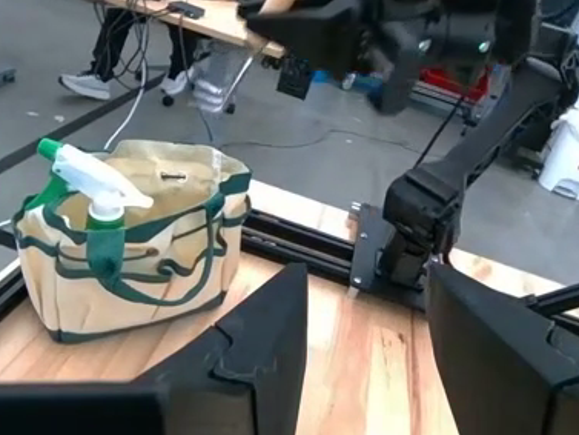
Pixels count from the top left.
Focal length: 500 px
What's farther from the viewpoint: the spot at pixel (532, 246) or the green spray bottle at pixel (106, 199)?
The spot at pixel (532, 246)
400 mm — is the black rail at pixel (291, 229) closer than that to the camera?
No
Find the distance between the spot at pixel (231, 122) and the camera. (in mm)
~3128 mm
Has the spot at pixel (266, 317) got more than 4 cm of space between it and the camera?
Yes
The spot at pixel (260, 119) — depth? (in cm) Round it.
~328 cm
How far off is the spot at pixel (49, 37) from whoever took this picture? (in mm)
~3555 mm
